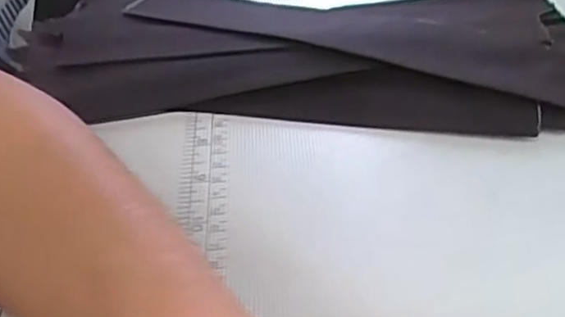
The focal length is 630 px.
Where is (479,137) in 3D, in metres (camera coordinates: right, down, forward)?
(0.101, -0.011, 0.313)

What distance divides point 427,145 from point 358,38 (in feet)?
0.27

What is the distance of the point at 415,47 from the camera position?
34.3 cm

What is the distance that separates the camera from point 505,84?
0.32m

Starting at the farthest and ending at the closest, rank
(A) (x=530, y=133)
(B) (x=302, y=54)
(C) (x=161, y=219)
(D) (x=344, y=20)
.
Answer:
(D) (x=344, y=20), (B) (x=302, y=54), (A) (x=530, y=133), (C) (x=161, y=219)

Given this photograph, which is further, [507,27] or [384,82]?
[507,27]

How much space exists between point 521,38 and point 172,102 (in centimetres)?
20.4

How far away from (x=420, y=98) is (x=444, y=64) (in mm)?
26

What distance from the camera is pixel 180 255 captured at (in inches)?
8.89

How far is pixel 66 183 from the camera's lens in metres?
0.24

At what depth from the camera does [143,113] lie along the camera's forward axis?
13.31 inches

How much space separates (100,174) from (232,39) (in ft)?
0.47

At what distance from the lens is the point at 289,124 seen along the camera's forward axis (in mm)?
327

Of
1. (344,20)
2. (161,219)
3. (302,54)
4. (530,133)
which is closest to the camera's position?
(161,219)

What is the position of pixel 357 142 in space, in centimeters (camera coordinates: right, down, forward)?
(3.9, -0.8, 31.9)

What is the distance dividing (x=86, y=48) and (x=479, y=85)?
221 millimetres

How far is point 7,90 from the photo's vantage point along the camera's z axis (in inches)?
10.68

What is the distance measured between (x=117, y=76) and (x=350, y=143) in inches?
5.24

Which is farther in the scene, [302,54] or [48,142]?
[302,54]

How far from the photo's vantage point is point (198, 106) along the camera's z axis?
0.34m

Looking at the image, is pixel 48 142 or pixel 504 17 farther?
pixel 504 17

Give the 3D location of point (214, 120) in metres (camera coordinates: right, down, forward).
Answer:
(-0.035, -0.020, 0.332)

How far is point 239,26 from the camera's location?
37.3 cm
